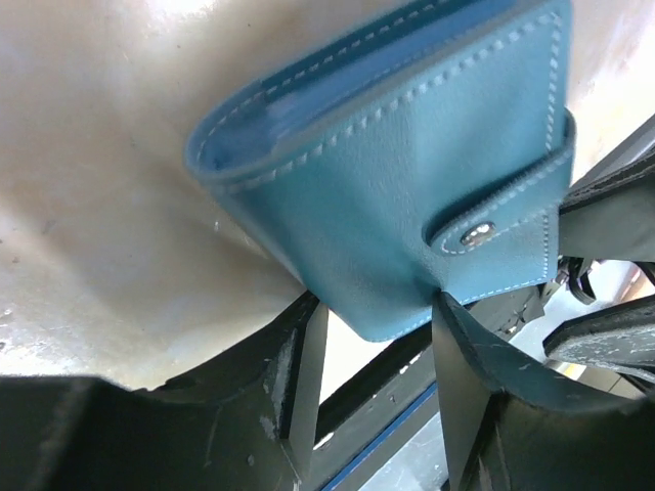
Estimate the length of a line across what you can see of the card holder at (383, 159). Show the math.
Physical size ≈ 7.3 cm
Opposite edges: (246, 229), (565, 109)
Size in pixels = √((565 - 246)² + (229 - 109)²) = 341 px
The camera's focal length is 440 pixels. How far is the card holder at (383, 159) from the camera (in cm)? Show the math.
Depth = focal length × physical size / size in pixels = 440 × 7.3 / 341 = 9.4 cm
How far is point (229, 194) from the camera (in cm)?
8.3
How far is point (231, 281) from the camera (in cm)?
12.1
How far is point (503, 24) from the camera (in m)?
0.076
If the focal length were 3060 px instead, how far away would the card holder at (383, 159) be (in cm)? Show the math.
Depth = focal length × physical size / size in pixels = 3060 × 7.3 / 341 = 65.5 cm
